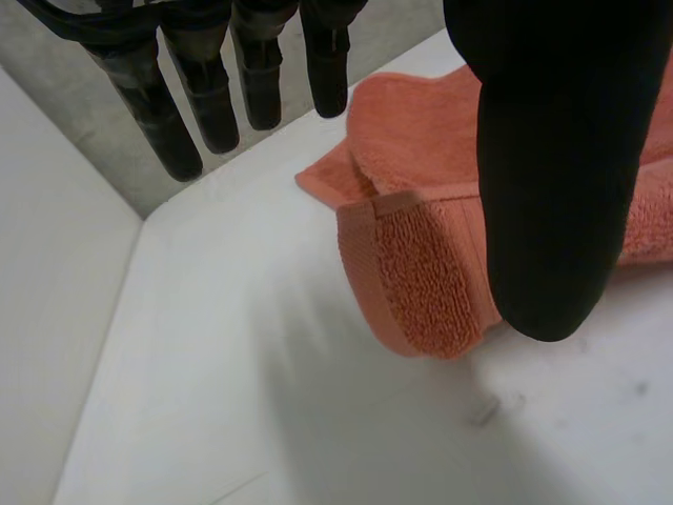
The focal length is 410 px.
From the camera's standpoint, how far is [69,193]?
1.629 feet

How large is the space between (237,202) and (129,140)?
9.48 inches

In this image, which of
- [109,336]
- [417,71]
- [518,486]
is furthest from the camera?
[417,71]

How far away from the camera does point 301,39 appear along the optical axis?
1.968 feet

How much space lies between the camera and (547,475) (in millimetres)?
142

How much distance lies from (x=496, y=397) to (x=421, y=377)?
3.6 centimetres

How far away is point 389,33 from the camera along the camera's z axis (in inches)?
24.76

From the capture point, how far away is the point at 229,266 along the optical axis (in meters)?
0.380

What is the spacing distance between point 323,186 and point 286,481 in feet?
0.898

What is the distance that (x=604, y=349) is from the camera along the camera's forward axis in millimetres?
164

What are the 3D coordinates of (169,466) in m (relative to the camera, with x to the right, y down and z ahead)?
(-0.096, 0.120, 0.234)

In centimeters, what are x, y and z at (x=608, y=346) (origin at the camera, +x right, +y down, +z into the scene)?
(10.9, 3.6, 16.4)

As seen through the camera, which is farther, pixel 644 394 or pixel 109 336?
pixel 109 336

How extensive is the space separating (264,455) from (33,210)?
0.369m

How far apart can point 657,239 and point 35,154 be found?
1.914ft

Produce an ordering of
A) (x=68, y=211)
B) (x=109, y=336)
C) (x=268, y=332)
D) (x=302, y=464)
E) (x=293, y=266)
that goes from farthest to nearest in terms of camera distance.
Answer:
1. (x=68, y=211)
2. (x=109, y=336)
3. (x=293, y=266)
4. (x=268, y=332)
5. (x=302, y=464)

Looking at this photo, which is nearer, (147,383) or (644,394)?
(644,394)

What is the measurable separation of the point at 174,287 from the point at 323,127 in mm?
290

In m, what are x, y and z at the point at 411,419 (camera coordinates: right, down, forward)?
(0.033, 0.072, 0.182)

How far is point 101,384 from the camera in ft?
1.113

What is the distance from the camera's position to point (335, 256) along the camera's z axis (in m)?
0.307

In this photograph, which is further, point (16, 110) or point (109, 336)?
point (16, 110)

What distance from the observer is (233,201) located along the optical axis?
50.4cm
